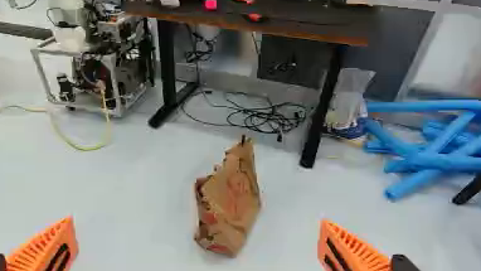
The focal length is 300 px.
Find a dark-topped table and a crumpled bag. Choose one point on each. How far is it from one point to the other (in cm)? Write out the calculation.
Dark-topped table: pixel (338, 24), depth: about 115.8 cm
Crumpled bag: pixel (228, 201), depth: about 107.3 cm
Gap in the image plane: about 80.1 cm
Depth gap = 115.8 - 107.3 = 8.5 cm
Straight-line distance = sqrt(gap in the image plane^2 + depth gap^2) = sqrt(80.1^2 + 8.5^2) = 80.5 cm
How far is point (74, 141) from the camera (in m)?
1.637
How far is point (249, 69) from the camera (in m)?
1.920
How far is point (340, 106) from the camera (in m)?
1.535
